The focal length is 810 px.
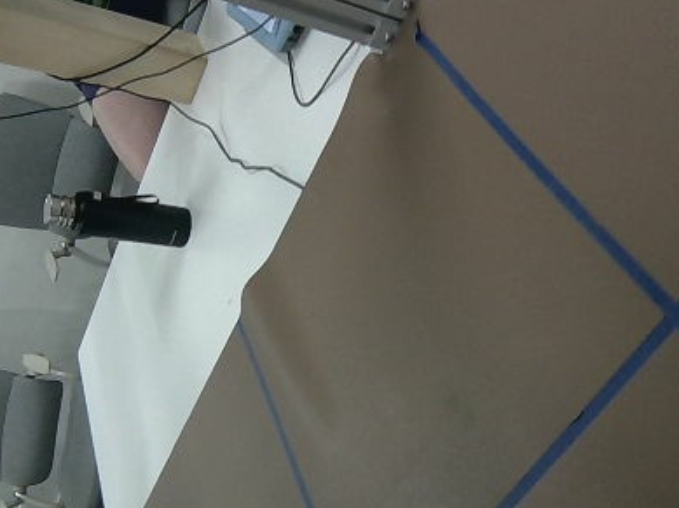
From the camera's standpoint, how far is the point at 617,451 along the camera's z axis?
0.480 m

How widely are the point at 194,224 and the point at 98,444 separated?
585mm

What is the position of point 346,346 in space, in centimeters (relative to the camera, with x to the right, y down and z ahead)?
(0.6, 8.4, 73.5)

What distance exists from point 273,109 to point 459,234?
0.592 meters

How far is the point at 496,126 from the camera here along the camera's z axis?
1.968ft

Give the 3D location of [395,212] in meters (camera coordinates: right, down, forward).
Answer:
(0.048, -0.036, 0.694)

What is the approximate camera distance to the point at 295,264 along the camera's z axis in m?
0.831

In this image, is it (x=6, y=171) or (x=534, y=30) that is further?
(x=6, y=171)

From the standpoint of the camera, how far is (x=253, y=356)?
2.905 feet

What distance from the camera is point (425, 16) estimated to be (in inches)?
27.01

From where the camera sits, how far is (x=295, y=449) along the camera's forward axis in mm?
794

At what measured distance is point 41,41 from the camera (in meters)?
1.255

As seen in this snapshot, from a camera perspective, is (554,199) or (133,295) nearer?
(554,199)

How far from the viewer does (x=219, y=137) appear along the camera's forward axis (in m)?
1.298

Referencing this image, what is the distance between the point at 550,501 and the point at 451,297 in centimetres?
17.0

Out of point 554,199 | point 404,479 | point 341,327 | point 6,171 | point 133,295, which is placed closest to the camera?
point 554,199

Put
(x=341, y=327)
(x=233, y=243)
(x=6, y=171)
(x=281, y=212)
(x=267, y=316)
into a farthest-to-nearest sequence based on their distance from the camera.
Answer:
(x=6, y=171)
(x=233, y=243)
(x=281, y=212)
(x=267, y=316)
(x=341, y=327)

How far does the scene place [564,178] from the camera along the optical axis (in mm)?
538

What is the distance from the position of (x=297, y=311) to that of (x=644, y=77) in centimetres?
43.1

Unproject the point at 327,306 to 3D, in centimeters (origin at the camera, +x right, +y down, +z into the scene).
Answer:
(-1.2, 5.0, 77.1)

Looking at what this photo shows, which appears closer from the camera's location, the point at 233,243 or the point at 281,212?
the point at 281,212

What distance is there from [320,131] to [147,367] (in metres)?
0.647

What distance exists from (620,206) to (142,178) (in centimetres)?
128.7
